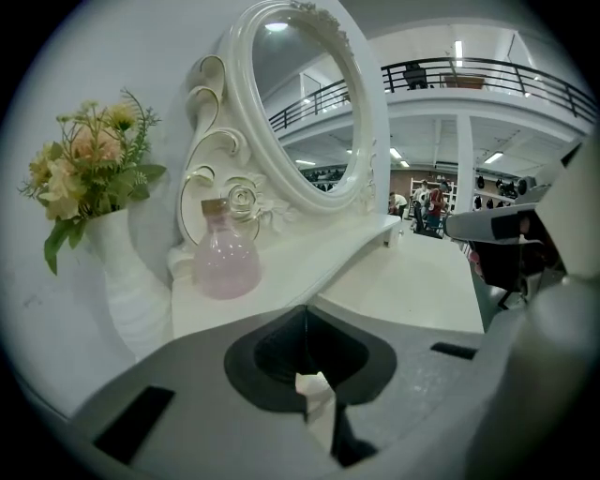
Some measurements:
[request] What distance separates point (264, 126) from the pink bottle at (226, 258)? Report lengths in centimetres. A rough figure will do. Number only.
[reply] 20
[request] Is point (382, 239) more in the foreground than the pink bottle at (226, 258)? Reply YES or NO.
[reply] NO
[request] Tell me the distance from the viewpoint to point (233, 124). Report lengths in centimetres. A rough figure will do. Number only.
[reply] 16
